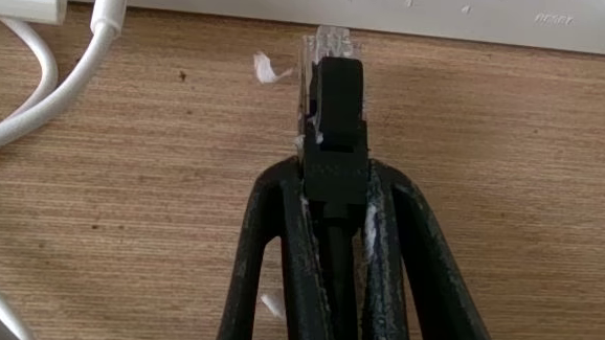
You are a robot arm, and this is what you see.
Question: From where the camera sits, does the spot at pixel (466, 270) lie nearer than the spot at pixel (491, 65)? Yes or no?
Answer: yes

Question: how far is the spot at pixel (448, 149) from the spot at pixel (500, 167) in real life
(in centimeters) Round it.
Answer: 1

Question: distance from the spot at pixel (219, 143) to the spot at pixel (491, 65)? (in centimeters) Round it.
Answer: 7

